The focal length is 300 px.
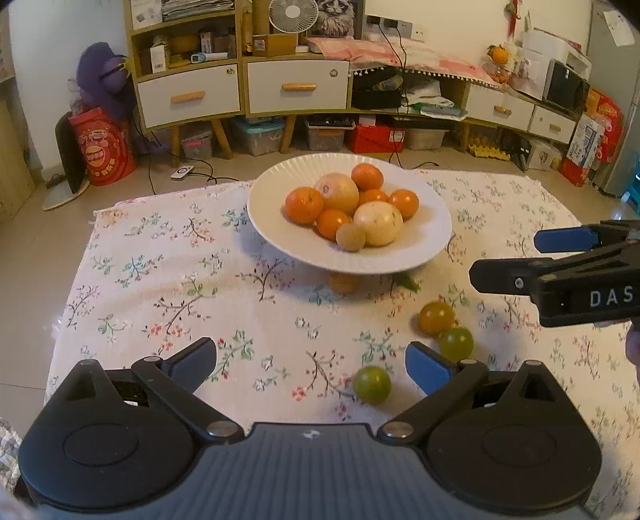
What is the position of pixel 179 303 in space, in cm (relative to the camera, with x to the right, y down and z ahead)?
(-11.6, 2.6, 24.5)

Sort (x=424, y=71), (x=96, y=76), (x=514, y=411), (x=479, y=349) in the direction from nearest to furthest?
(x=514, y=411) < (x=479, y=349) < (x=96, y=76) < (x=424, y=71)

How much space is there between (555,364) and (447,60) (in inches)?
50.15

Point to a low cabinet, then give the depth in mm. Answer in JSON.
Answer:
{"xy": [298, 86], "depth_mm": 885}

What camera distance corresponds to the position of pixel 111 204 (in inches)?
35.44

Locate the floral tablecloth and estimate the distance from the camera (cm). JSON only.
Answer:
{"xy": [168, 280], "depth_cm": 25.7}

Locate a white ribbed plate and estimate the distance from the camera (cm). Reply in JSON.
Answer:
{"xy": [423, 256], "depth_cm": 24.3}

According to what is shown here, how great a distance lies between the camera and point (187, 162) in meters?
1.053

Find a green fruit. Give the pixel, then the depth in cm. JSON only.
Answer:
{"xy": [371, 384], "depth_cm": 18.5}

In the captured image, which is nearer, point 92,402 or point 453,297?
point 92,402

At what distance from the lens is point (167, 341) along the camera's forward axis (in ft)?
0.721

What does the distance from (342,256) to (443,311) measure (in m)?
0.098

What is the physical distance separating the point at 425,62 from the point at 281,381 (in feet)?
4.006

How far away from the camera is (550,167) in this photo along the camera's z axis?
1.279 m

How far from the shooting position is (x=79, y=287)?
246mm

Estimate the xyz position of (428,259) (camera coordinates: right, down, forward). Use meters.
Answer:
(0.099, -0.012, 0.236)

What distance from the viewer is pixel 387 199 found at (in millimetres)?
308

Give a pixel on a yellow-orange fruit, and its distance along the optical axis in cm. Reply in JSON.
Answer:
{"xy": [436, 317], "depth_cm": 22.6}

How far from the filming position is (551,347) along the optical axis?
0.214 meters

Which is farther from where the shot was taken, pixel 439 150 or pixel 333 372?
pixel 439 150

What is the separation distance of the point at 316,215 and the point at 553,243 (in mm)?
217

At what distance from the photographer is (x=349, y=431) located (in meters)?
0.060
